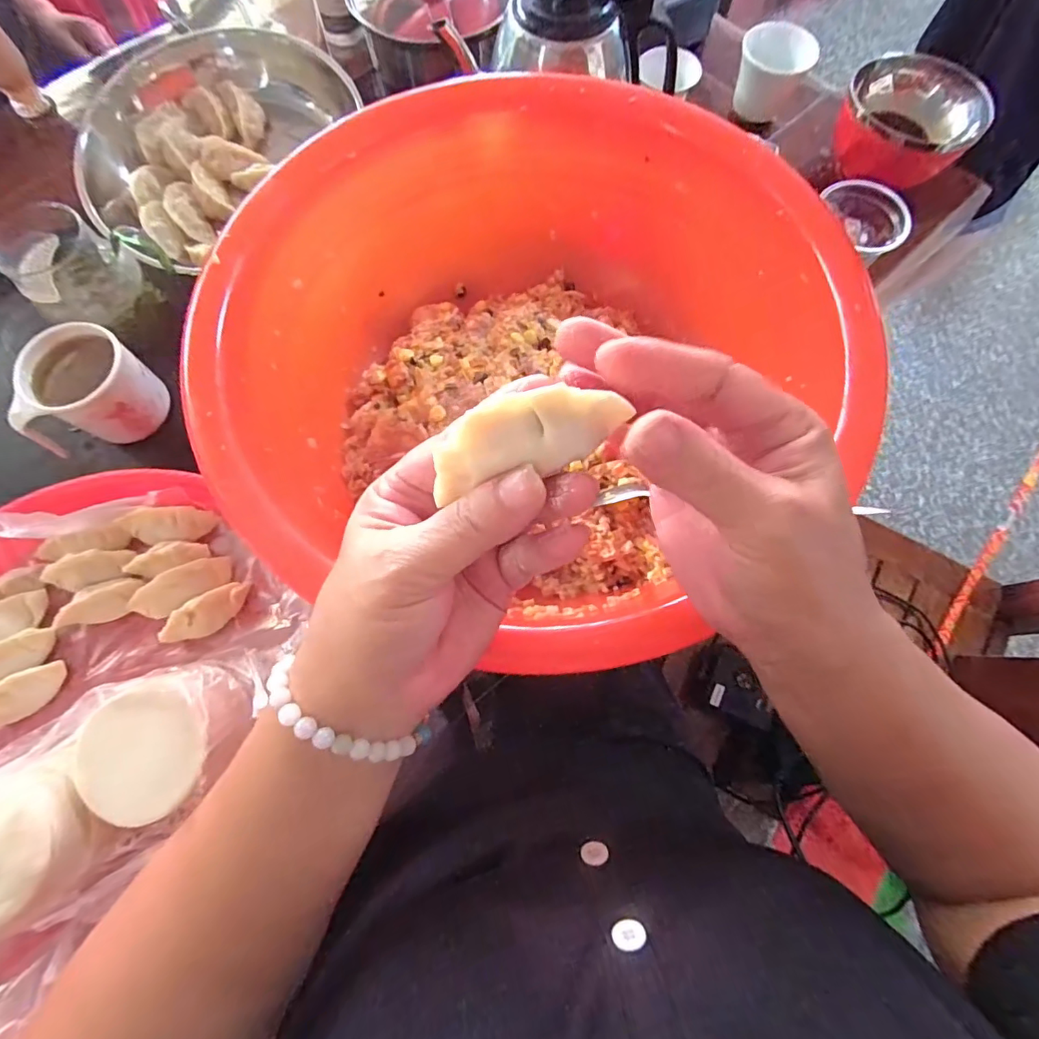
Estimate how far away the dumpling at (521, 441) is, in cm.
16.9
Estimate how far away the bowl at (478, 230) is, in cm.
35.3
